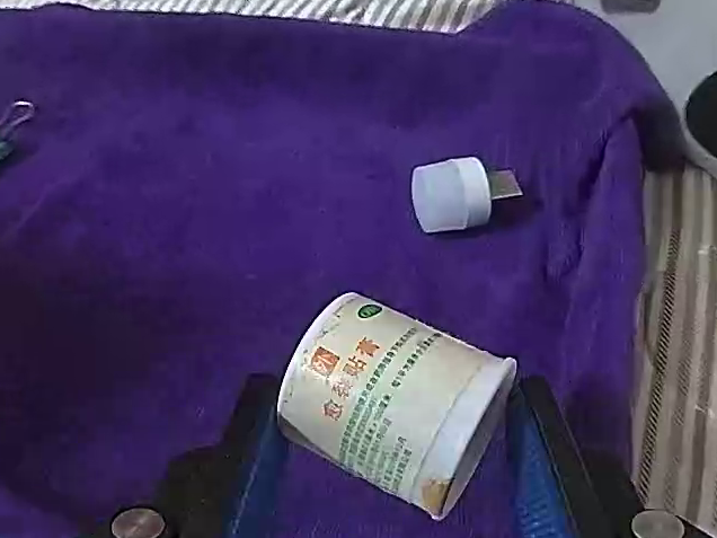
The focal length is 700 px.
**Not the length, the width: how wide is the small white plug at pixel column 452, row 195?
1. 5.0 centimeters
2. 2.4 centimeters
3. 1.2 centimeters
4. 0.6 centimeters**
2.

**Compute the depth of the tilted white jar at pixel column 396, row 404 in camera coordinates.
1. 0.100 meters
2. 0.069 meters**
1.

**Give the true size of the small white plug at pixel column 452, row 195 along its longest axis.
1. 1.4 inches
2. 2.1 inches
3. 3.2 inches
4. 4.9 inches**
1.

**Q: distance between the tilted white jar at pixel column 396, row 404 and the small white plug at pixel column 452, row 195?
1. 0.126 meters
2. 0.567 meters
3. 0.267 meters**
1.

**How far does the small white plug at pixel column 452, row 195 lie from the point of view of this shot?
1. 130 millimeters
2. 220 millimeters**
2.

